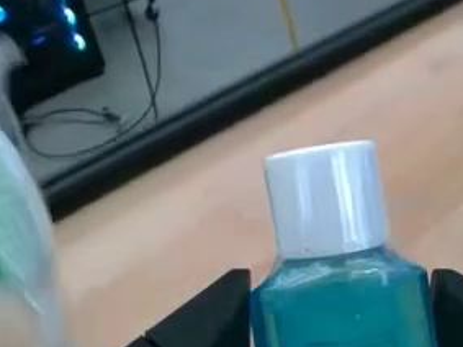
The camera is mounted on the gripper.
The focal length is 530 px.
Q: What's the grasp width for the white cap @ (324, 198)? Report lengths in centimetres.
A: Probably around 2.2 centimetres.
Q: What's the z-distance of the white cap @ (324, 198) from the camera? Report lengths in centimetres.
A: 9.9 centimetres or so.
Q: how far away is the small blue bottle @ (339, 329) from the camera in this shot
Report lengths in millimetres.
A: Close to 92 millimetres.
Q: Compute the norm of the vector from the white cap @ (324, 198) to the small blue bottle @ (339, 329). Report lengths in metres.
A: About 0.024 metres apart.
